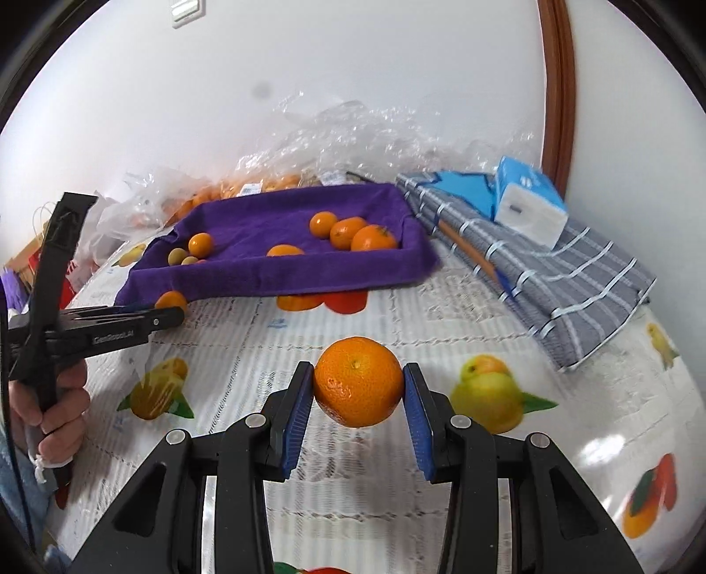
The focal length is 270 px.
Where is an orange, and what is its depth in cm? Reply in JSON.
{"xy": [358, 381], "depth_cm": 9.7}
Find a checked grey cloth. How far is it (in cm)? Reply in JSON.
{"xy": [574, 293], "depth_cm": 18.9}
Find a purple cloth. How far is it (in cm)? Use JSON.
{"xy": [243, 228], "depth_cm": 36.0}
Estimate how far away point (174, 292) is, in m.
0.220
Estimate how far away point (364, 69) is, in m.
0.382
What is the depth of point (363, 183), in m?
0.373
